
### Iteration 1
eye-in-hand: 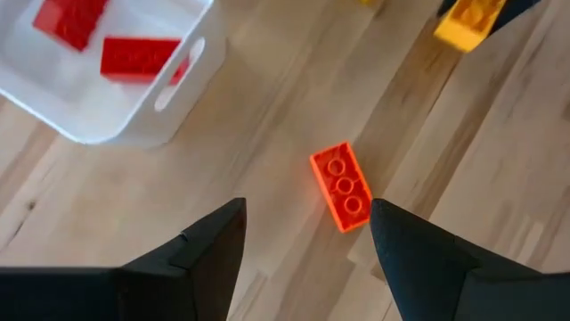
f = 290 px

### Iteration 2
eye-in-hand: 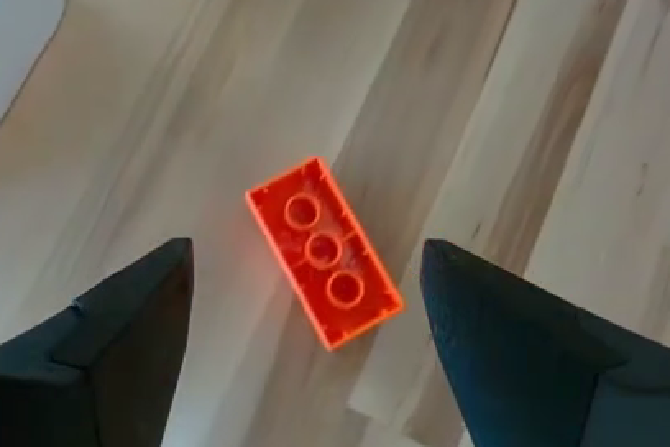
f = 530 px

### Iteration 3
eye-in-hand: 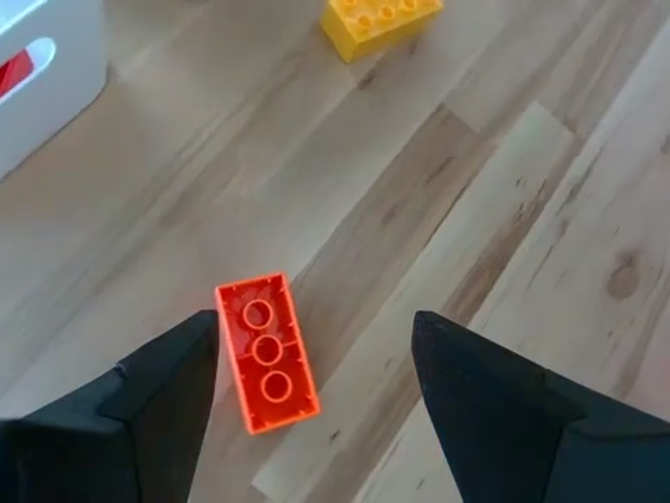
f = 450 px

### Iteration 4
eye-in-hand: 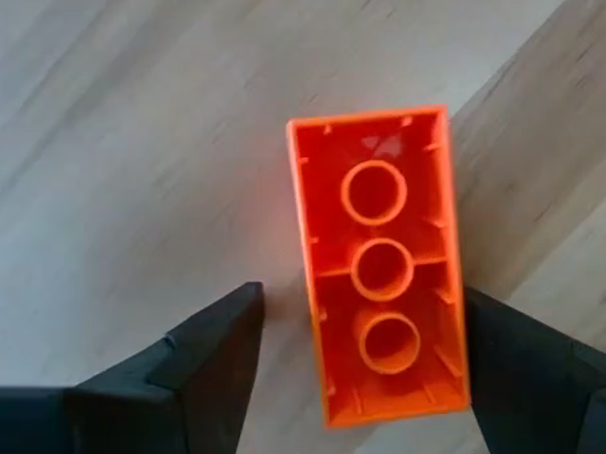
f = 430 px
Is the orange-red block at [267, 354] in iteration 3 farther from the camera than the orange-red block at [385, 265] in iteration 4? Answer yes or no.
Yes.

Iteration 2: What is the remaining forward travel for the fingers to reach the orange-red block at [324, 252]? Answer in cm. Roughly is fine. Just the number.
8

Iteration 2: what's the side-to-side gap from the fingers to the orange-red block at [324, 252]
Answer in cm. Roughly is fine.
1 to the right

